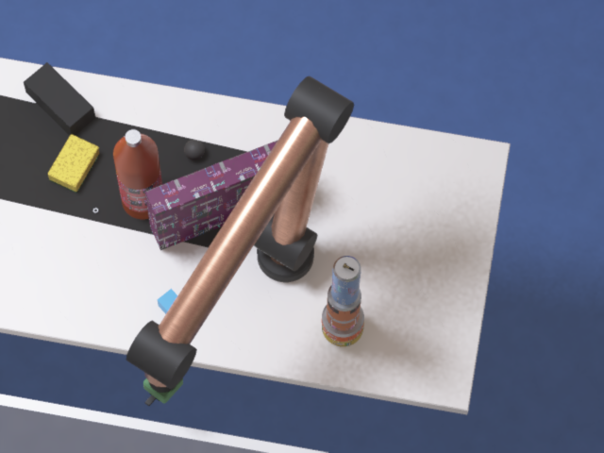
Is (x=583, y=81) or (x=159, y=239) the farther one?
(x=583, y=81)

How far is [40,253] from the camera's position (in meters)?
4.185

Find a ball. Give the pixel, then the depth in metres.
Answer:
[193,149], 4.232 metres

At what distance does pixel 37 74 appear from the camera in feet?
14.047

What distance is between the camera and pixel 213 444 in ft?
12.462

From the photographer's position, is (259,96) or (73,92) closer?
(73,92)

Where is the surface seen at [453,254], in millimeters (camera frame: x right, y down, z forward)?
(312, 57, 4192)

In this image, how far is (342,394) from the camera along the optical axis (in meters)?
4.989

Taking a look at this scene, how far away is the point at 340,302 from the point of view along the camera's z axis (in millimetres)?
3931

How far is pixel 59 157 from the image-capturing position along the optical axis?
13.876 feet

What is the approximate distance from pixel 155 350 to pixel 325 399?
134.1 centimetres

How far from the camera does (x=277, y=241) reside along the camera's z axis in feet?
13.314

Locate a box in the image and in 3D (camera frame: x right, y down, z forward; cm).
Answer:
(201, 197), at (-19.9, -5.7, 403.2)

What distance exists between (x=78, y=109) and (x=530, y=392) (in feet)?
4.674

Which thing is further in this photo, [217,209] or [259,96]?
[259,96]

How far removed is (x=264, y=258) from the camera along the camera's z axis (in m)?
4.148

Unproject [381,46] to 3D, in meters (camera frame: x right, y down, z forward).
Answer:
(0.209, -0.472, 5.354)

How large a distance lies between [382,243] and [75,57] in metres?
1.447

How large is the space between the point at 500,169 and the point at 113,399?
125.2 centimetres
